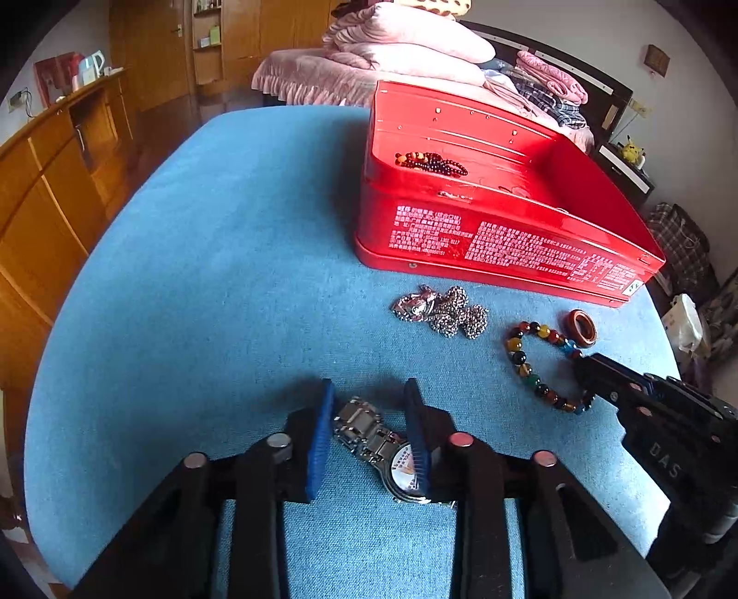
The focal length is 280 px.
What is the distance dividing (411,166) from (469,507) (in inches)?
9.19

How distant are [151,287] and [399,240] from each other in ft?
0.514

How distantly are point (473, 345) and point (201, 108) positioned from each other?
3097 mm

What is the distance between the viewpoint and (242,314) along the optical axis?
0.460ft

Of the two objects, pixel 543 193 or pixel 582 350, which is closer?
pixel 582 350

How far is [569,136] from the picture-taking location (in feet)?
3.827

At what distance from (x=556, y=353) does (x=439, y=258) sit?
9.7cm

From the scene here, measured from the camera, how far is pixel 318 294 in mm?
152

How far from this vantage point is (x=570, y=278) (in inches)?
6.21

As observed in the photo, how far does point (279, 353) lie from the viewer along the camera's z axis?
13.2 cm

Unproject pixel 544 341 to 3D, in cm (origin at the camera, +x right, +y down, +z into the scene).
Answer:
(11.0, 1.7, 15.3)

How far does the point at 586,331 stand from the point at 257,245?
0.763ft

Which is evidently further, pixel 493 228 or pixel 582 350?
pixel 582 350

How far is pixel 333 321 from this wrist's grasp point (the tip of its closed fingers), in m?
0.038

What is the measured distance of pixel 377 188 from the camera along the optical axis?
122 millimetres

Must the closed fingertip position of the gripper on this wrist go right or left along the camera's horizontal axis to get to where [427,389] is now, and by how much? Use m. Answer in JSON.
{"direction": "right", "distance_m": 0.028}

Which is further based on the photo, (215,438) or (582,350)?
(582,350)

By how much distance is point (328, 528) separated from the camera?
92mm

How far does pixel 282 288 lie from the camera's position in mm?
152

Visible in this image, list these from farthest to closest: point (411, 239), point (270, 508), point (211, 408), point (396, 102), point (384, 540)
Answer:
point (396, 102), point (411, 239), point (211, 408), point (384, 540), point (270, 508)

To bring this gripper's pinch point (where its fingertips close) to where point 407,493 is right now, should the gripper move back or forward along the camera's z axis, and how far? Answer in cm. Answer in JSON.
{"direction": "back", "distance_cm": 3.4}

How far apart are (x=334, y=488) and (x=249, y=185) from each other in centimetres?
22.1

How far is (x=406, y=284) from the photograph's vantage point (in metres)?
0.163

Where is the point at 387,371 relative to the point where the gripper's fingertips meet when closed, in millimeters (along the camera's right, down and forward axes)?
(9, -7, 3)

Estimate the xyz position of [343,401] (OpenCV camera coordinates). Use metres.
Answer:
(-0.012, 0.040, 0.123)

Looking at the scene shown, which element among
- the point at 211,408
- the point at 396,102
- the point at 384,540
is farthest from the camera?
the point at 396,102

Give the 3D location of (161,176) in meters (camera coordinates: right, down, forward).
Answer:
(-0.215, -0.142, 0.208)
